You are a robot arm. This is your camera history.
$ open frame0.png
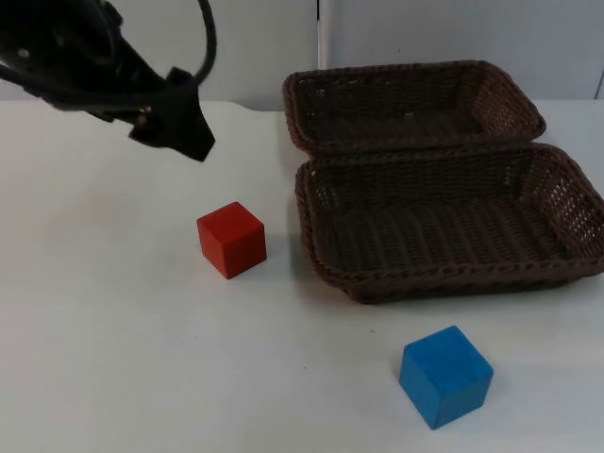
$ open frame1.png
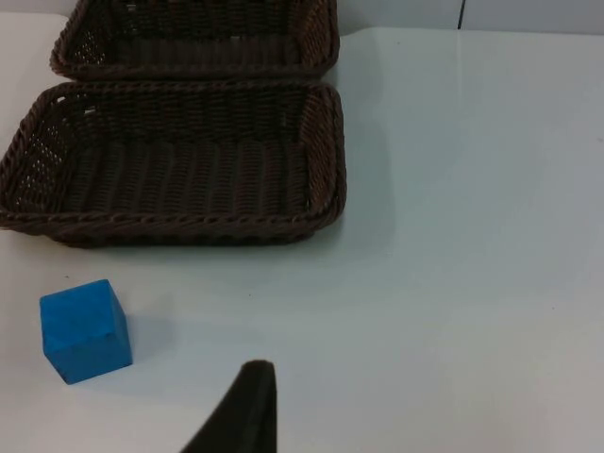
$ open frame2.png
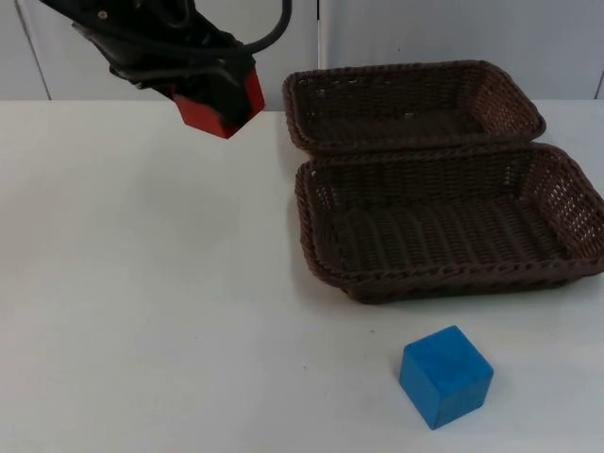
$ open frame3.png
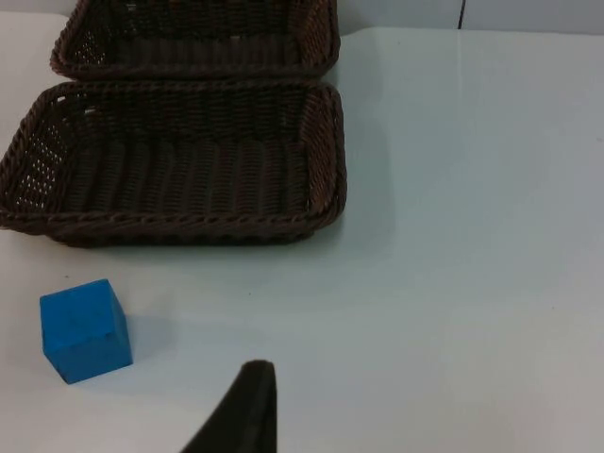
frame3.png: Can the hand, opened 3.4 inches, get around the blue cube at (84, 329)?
Yes.
